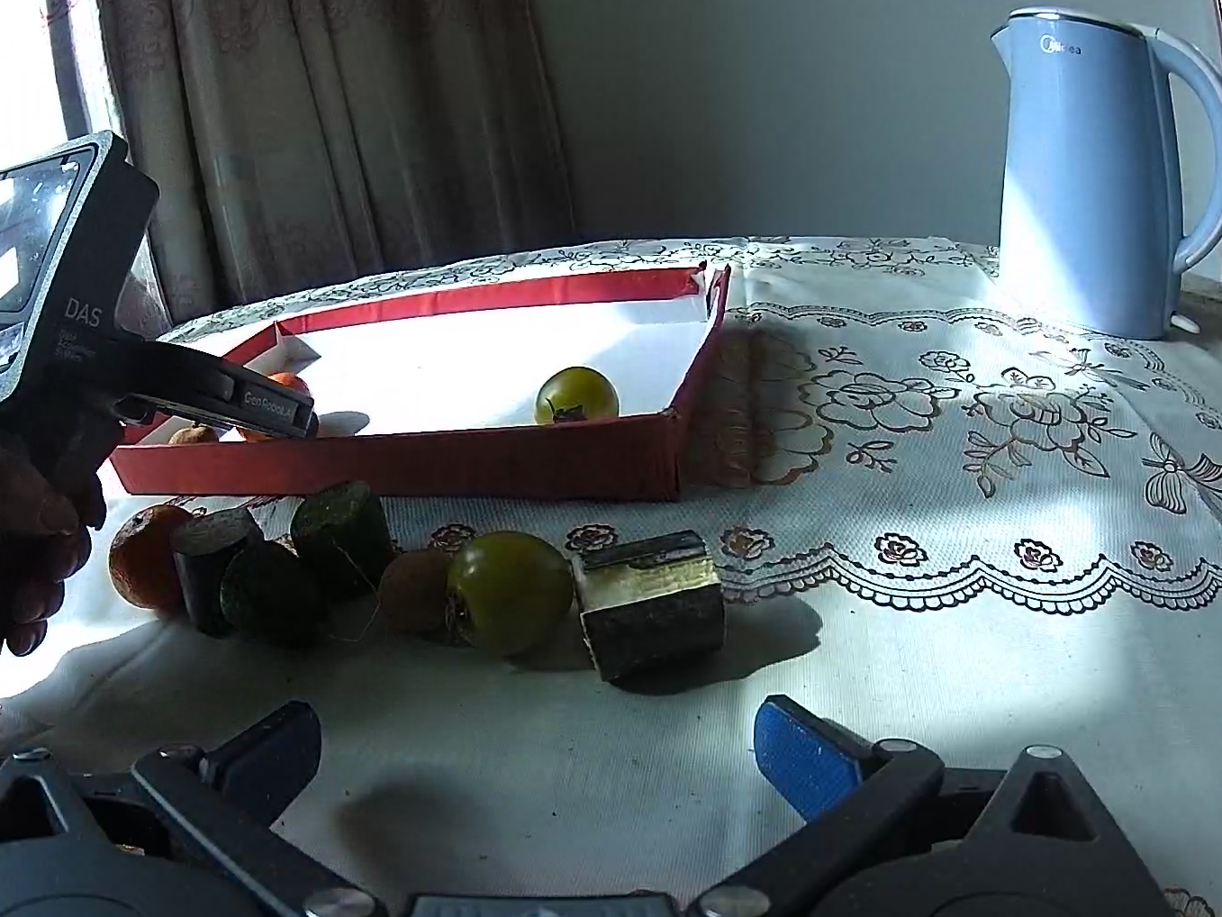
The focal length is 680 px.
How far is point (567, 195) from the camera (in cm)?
124.7
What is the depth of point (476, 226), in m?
1.17
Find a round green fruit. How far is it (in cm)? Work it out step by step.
Position in the image: (507, 585)
Edge pixels: (509, 531), (509, 656)
Span in pixels = 656 − 531 = 125 px
Real span ≈ 3.4 cm
Depth = focal length × real span / span in pixels = 680 × 3.4 / 125 = 18.5 cm
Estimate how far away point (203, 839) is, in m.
0.07
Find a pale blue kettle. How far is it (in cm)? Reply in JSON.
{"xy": [1082, 273], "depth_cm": 31.3}
